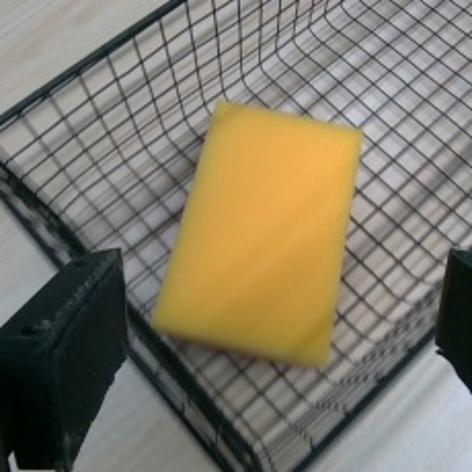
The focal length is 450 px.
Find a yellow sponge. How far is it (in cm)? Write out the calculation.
Location: (249, 292)
Opposite edges: (184, 215), (342, 251)
Apparent size = sqrt((342 - 184)^2 + (251 - 215)^2) = 162 px
Physical size ≈ 6.5 cm
Distance from the camera = focal length * physical size / apparent size = 450 * 6.5 / 162 = 18.1 cm
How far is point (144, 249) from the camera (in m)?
0.22
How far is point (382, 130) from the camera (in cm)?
23.5
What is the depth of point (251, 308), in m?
0.17
